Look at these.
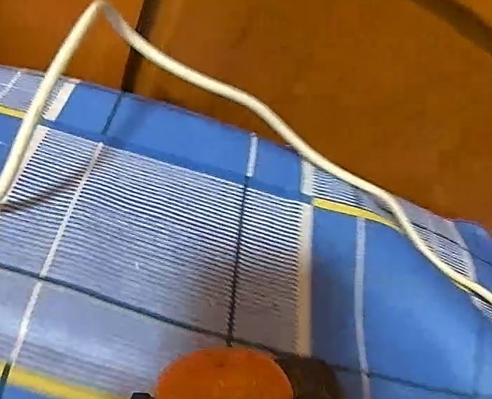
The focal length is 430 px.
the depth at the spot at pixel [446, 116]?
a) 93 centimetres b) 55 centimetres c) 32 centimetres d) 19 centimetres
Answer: c
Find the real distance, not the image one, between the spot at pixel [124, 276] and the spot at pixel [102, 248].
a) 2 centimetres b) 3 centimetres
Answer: a
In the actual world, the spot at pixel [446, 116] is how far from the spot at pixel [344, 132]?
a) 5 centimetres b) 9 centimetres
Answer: b
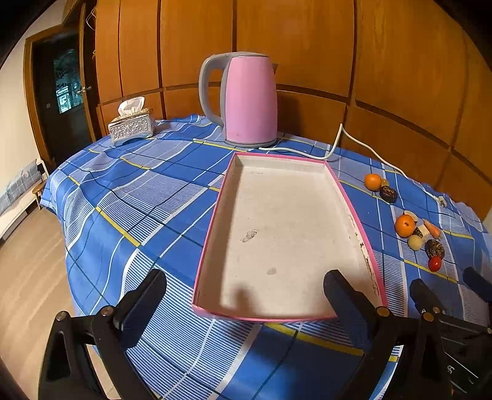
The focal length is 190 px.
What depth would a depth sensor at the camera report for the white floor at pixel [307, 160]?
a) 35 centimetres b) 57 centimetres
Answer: a
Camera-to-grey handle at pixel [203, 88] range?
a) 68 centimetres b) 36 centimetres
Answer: b
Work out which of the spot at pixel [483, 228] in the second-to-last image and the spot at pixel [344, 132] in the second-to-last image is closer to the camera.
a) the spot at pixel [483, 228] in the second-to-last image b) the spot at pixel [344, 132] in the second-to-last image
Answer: b
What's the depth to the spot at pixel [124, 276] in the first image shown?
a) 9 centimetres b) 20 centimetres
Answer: b
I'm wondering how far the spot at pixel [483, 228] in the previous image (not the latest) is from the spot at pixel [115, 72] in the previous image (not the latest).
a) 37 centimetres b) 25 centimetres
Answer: a
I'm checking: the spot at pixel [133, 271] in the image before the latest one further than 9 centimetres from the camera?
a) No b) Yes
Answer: b
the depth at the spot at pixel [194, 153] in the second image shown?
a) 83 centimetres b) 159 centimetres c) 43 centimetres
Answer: c
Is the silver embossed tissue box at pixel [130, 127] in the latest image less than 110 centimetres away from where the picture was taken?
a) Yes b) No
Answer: a
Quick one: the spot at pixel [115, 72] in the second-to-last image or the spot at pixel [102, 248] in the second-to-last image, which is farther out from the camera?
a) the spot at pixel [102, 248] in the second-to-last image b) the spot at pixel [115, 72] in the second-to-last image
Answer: b
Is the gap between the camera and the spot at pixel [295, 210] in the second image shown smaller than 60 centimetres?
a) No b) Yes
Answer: b
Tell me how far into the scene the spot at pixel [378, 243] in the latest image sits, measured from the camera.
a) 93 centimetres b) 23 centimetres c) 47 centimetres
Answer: b
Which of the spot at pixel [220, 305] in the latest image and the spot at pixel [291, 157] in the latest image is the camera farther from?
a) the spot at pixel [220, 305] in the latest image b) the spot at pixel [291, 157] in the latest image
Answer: b
